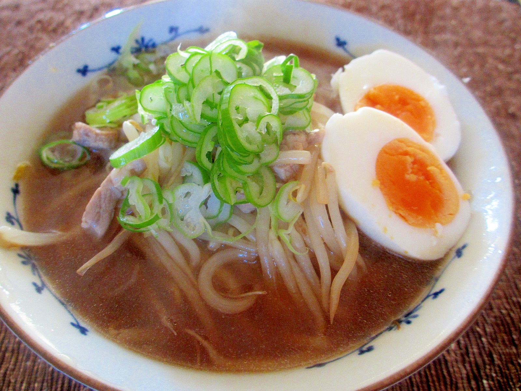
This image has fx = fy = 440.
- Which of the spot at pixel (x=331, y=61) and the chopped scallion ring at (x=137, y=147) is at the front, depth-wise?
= chopped scallion ring at (x=137, y=147)
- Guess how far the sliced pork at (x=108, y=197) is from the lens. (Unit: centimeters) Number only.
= 14.9
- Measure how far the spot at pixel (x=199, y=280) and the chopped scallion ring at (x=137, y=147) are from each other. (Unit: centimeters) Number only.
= 4.7
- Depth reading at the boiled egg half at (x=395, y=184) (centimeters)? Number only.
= 14.4
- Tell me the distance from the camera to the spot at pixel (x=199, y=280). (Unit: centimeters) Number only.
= 14.5
